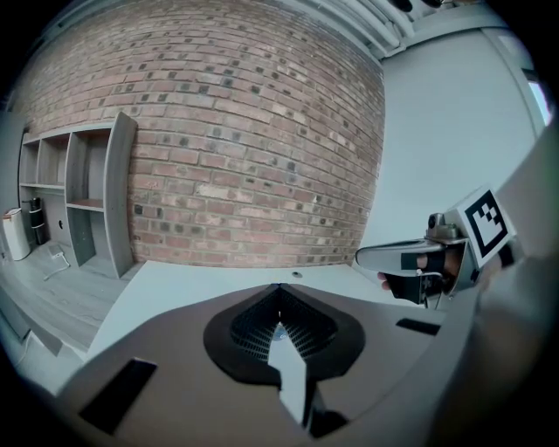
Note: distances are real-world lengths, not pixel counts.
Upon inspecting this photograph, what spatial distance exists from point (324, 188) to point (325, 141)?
237 millimetres

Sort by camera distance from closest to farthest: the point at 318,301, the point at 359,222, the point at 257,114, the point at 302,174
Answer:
the point at 318,301 < the point at 257,114 < the point at 302,174 < the point at 359,222

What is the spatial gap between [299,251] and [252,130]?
2.042 feet

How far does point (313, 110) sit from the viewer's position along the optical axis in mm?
513

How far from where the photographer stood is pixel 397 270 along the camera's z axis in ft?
0.362

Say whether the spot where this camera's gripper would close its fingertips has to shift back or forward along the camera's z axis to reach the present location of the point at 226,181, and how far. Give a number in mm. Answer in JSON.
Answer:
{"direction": "forward", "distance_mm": 373}

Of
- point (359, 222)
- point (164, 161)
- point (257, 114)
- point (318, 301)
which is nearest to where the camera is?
point (318, 301)

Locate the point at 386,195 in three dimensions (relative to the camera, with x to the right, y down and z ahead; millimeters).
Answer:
(745, -183, 754)

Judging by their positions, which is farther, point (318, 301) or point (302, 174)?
point (302, 174)

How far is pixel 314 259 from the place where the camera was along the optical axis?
0.770 metres

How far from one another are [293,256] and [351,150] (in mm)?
692

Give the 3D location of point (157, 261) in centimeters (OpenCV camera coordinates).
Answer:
(-53.8, 17.5, 45.4)

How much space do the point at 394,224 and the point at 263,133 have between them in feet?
3.052

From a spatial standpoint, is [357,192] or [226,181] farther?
[357,192]

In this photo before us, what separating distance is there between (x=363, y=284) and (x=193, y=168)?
3.430 feet

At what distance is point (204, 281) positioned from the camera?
1.499ft

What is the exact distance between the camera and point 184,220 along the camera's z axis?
464 millimetres

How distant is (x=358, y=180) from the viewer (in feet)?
2.393

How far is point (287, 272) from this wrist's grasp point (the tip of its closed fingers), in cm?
59.6

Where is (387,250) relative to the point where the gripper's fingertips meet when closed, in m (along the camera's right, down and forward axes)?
(0.114, -0.022, 0.012)

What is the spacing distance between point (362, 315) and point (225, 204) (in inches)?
21.06

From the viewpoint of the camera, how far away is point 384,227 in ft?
2.484

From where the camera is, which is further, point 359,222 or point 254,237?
point 359,222

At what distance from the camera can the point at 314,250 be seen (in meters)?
0.745

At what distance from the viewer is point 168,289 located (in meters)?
0.353

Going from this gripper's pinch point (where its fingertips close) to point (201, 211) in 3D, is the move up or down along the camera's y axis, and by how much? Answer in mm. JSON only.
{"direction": "up", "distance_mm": 96}

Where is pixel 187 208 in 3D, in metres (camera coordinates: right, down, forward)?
(-0.356, -0.056, 0.456)
